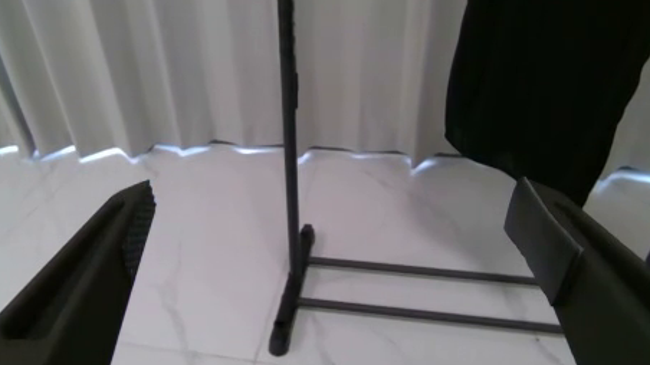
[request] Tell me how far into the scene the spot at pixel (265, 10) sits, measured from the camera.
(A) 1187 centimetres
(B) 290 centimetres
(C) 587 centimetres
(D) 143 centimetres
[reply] (D) 143 centimetres
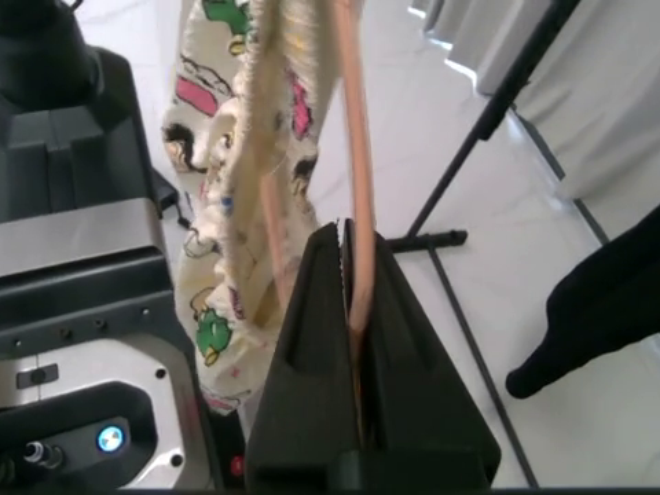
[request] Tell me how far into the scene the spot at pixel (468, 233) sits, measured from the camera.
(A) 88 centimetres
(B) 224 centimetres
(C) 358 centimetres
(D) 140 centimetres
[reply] (D) 140 centimetres
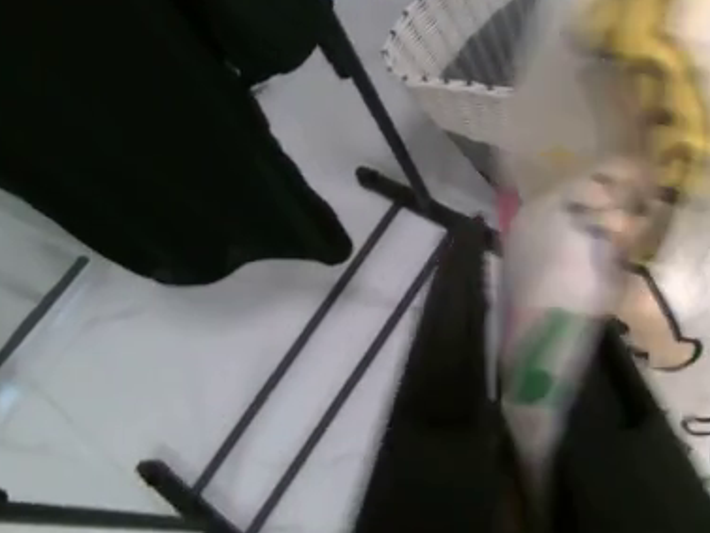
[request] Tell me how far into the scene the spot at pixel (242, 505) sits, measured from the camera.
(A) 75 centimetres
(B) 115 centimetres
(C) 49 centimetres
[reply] (B) 115 centimetres
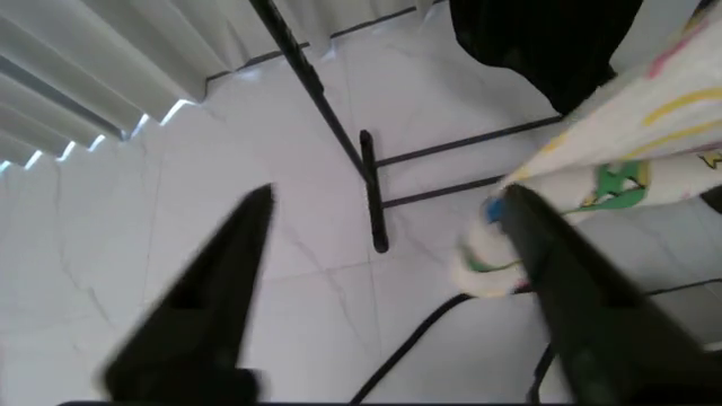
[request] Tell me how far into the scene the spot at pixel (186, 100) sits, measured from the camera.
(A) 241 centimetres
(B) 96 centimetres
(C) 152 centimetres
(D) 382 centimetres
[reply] (C) 152 centimetres
